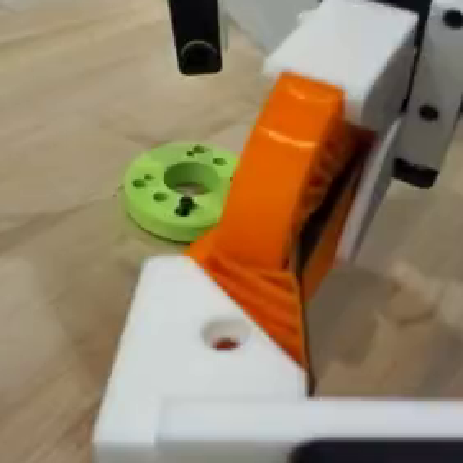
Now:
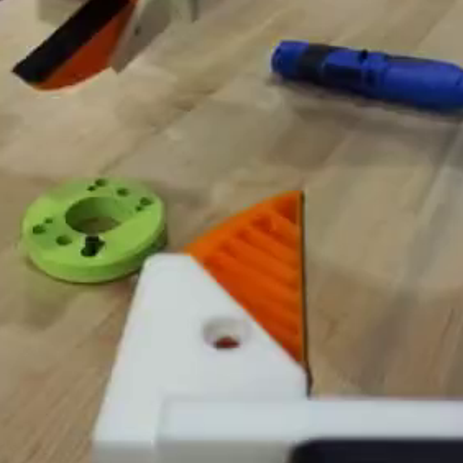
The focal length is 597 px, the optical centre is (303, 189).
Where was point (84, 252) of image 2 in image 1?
[177, 210]
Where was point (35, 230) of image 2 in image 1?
[135, 184]
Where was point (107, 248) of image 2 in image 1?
[198, 211]
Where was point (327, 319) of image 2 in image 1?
[398, 315]
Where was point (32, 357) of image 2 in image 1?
[119, 299]
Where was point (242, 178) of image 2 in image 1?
hidden
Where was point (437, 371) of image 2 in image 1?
out of view
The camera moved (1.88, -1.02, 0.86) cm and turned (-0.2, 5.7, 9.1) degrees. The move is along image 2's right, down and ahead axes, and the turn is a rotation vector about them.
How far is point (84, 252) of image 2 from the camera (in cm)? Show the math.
Same point in image 1: (177, 210)
Lens distortion: small
With the camera's turn undone = (177, 210) rotated by (0.2, -5.7, -9.1) degrees = (119, 233)
Disparity in x = 119 − 84 = 35 px
Pixels from centre = 119 − 303 = -184 px
Depth = (focal length × move right − pixels from centre × move ahead) / disparity = (597 × 1.88 − (-184) × 0.86) / 35 = (1122.36 − (-158.24)) / 35 = 1280.6 / 35 = 36.6 cm
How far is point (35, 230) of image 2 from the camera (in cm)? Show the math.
Same point in image 1: (135, 184)
Lens distortion: small
With the camera's turn undone = (135, 184) rotated by (0.2, -5.7, -9.1) degrees = (70, 214)
Disparity in x = 70 − 35 = 35 px
Pixels from centre = 70 − 303 = -233 px
Depth = (focal length × move right − pixels from centre × move ahead) / disparity = (597 × 1.88 − (-233) × 0.86) / 35 = (1122.36 − (-200.38)) / 35 = 1322.74 / 35 = 37.8 cm
